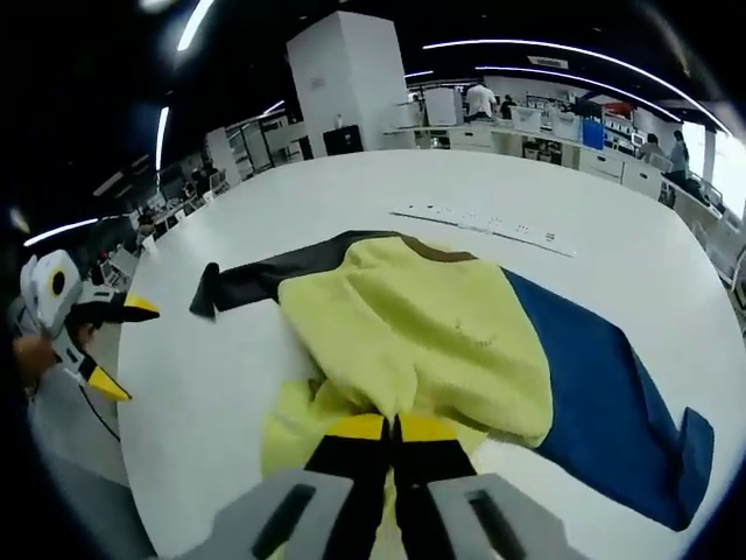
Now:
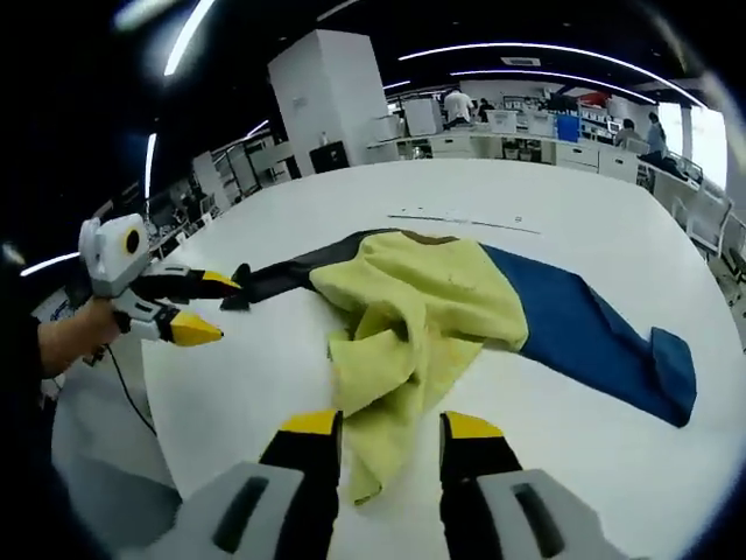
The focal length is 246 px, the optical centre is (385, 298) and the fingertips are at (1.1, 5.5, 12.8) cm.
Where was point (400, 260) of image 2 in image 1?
[392, 285]
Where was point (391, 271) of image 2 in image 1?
[376, 301]
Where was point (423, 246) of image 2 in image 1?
[428, 264]
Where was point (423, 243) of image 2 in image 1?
[429, 258]
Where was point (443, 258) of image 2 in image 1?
[452, 287]
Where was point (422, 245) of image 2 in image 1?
[427, 262]
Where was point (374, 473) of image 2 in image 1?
out of view
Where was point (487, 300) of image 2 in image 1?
[505, 365]
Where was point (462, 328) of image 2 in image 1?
[462, 409]
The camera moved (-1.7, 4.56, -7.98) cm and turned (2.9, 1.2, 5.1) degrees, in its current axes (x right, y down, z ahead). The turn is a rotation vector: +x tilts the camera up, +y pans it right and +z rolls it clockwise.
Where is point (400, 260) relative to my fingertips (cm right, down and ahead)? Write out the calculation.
Same point in image 1: (392, 285)
Lens distortion: small
With the camera's turn undone = (392, 285) rotated by (-2.9, -1.2, -5.1) degrees = (386, 297)
Parallax in y = 297 - 260 = 37 px
Pixels from centre = 297 - 298 = -1 px
Depth = (focal length * move down - pixels from centre * move ahead) / parallax = (246 * 4.56 - (-1) * (-7.98)) / 37 = (1121.76 - 7.98) / 37 = 1113.78 / 37 = 30.1 cm
Right of the camera = (x - centre x) * depth / focal length = (400 - 385) * 30.1 / 246 = 1.8 cm
Down from the camera = (y - centre y) * depth / focal length = (260 - 298) * 30.1 / 246 = -4.6 cm
Offset = (right, down, depth) - fingertips = (1.8, -4.6, 30.1) - (1.1, 5.5, 12.8) = (0.7, -10.1, 17.3) cm
If I closed now, would that point be between the fingertips? no
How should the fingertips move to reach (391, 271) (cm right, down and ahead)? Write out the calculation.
Same point in image 1: (376, 301)
Lens distortion: small
With the camera's turn undone = (376, 301) rotated by (-2.9, -1.2, -5.1) degrees = (372, 314)
Parallax in y = 314 - 271 = 43 px
Pixels from centre = 314 - 298 = 16 px
Depth = (focal length * move down - pixels from centre * move ahead) / parallax = (246 * 4.56 - 16 * (-7.98)) / 43 = (1121.76 - (-127.68)) / 43 = 1249.44 / 43 = 29.1 cm
Right of the camera = (x - centre x) * depth / focal length = (391 - 385) * 29.1 / 246 = 0.7 cm
Down from the camera = (y - centre y) * depth / focal length = (271 - 298) * 29.1 / 246 = -3.2 cm
Offset = (right, down, depth) - fingertips = (0.7, -3.2, 29.1) - (1.1, 5.5, 12.8) = (-0.4, -8.7, 16.3) cm
If I closed now, would that point be between the fingertips? no
